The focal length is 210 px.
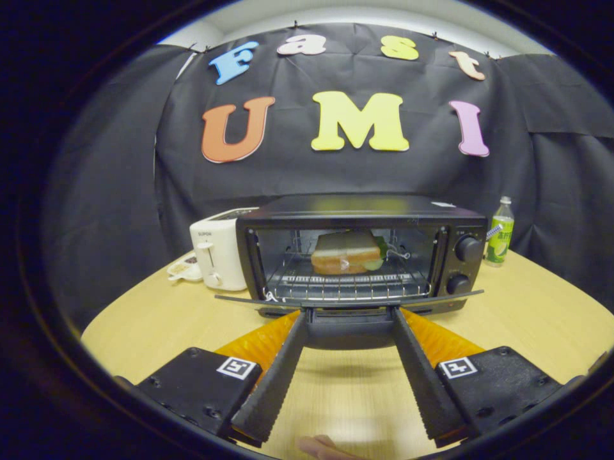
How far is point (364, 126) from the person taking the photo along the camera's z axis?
0.618 m

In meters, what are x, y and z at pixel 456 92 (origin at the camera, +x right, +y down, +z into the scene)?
(0.592, -0.716, 0.507)

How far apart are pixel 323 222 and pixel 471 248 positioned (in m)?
0.182

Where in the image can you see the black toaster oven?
(361, 255)

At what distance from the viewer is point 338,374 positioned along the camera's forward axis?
185 mm

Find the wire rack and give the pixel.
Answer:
(346, 284)

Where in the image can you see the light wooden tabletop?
[531,320]

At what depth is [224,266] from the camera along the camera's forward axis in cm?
37.5

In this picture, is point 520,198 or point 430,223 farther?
point 520,198

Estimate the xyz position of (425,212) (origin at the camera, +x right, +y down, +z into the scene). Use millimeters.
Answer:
(143, -26, 223)

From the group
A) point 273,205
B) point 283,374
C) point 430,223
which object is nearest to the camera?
point 283,374

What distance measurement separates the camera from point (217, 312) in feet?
1.062

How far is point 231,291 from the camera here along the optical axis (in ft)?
1.322

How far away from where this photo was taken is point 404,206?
273 millimetres

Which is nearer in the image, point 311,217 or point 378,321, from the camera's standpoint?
point 378,321

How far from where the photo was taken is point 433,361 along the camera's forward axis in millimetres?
62

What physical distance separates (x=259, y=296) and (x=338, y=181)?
19.64 inches

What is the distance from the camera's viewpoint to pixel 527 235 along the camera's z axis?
544 mm

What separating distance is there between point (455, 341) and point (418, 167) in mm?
693

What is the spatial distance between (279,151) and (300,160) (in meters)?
0.085
